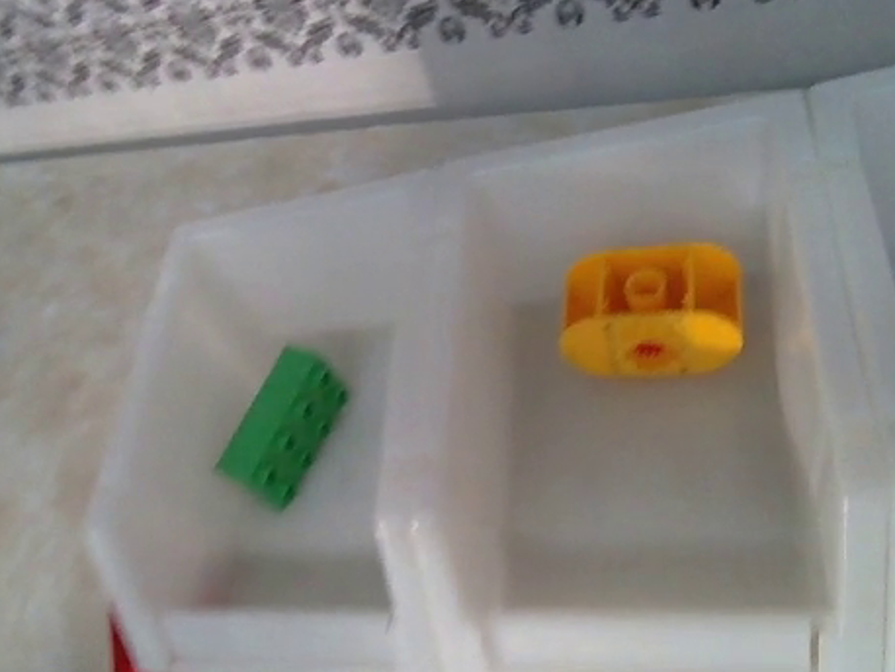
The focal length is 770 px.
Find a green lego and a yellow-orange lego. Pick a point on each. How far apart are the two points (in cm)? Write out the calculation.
Green lego: pixel (284, 424), depth ≈ 31.7 cm
Yellow-orange lego: pixel (651, 311), depth ≈ 26.8 cm
Offset across the image ≈ 14.0 cm
Depth offset = 31.7 - 26.8 = 4.9 cm
Total distance = sqrt(offset across the image^2 + depth offset^2) = sqrt(14.0^2 + 4.9^2) = 14.8 cm
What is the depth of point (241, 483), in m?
0.321
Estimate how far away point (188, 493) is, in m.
0.306
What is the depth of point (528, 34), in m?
0.373
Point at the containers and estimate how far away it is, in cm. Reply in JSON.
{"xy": [436, 553], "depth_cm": 22.4}
